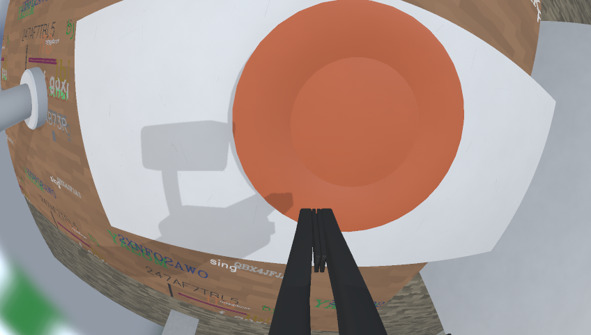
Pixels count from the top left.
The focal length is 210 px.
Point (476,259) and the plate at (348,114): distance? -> Around 56.4 cm
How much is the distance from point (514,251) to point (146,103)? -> Around 68.6 cm
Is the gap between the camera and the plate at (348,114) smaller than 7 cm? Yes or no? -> No
